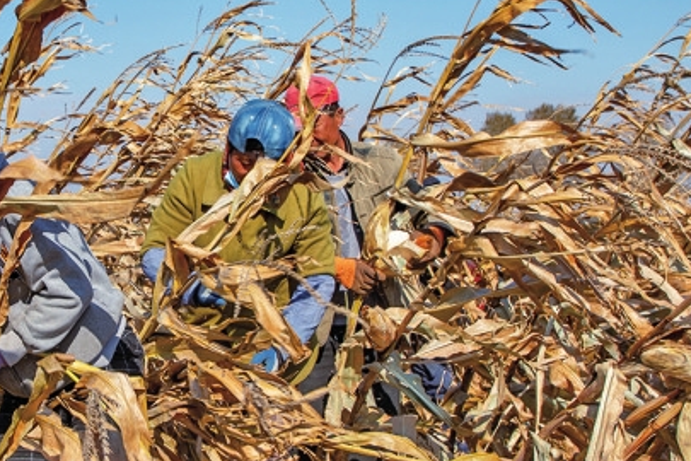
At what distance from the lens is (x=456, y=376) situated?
10.2ft

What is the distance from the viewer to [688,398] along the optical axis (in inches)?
74.4

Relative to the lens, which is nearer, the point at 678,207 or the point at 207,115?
the point at 678,207

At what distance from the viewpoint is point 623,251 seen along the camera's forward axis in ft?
9.00

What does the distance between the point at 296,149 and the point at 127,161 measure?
4.94 feet

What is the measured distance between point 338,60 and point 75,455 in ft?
7.36

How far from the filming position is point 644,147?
2.46 m

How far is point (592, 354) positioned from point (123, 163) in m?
1.95

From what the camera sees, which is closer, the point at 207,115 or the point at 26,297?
the point at 26,297

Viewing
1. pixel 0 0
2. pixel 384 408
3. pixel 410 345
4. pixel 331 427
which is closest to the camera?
pixel 0 0

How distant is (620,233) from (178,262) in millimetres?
1167

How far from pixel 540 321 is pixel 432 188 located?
0.50 m

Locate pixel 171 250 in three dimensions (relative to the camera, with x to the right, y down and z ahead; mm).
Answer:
(-381, 43, 2136)

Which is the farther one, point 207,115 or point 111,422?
point 207,115

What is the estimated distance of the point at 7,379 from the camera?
7.52ft

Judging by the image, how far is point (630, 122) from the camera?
2.95 m

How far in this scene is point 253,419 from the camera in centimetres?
251

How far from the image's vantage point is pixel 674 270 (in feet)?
9.70

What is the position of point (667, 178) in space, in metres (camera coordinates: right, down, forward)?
(0.82, -0.14, 2.75)

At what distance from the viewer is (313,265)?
2.63 meters

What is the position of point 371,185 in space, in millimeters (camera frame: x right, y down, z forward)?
(86, -170, 3765)

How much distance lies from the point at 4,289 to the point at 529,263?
120 cm

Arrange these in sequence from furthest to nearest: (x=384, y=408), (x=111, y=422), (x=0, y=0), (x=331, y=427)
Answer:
(x=384, y=408), (x=331, y=427), (x=111, y=422), (x=0, y=0)
